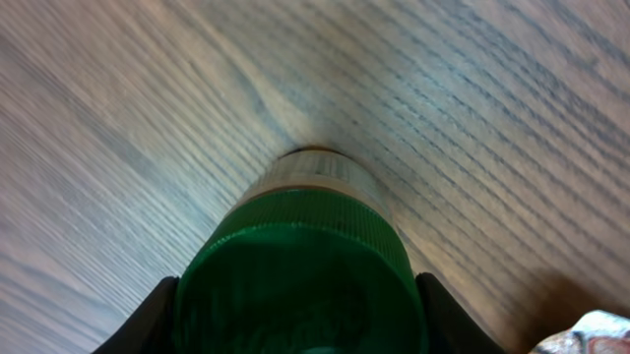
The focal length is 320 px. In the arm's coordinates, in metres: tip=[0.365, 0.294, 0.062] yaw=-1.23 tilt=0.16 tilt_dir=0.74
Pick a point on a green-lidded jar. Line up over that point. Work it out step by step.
Green-lidded jar: at (296, 286)
Spot straight below the gripper: (311, 292)
Error right in the image ~ -0.002 m
Error up in the image ~ 0.016 m
Image right, in the arm's axes = (cos(yaw), sin(yaw)) = (cos(-1.23), sin(-1.23)) = (0.334, -0.942)
Image up, in the arm's axes = (-sin(yaw), cos(yaw)) = (0.942, 0.334)
Move = error right * image right + error up * image up = -0.002 * (0.334, -0.942) + 0.016 * (0.942, 0.334) = (0.014, 0.007) m
Target = tip + move = (0.365, 0.294) + (0.014, 0.007) = (0.379, 0.301) m
Length of the move = sqrt(0.014**2 + 0.007**2) = 0.016 m
Lined up to begin with (within 0.02 m)? 0.016 < 0.02, so yes
